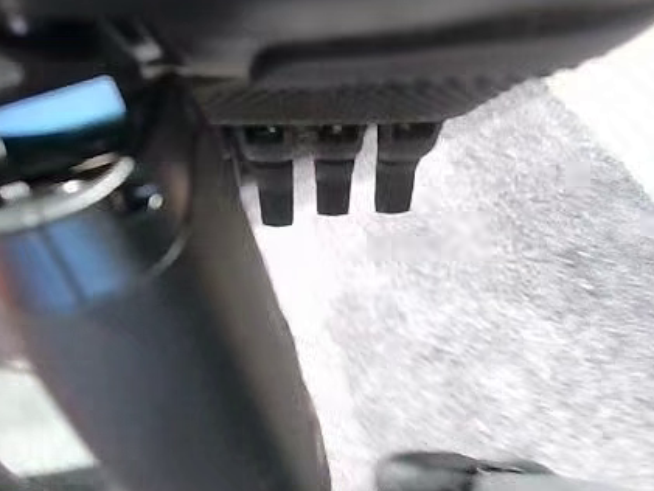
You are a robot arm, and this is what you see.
**Question:** Depth estimate for the spot at (x=445, y=75), please.
a. 0.03 m
b. 0.12 m
c. 0.02 m
d. 0.06 m
**Answer:** d

**Question:** Depth estimate for the spot at (x=260, y=95), please.
a. 0.07 m
b. 0.10 m
**Answer:** a

**Question:** Depth estimate for the spot at (x=13, y=432), please.
a. 0.61 m
b. 0.38 m
**Answer:** a

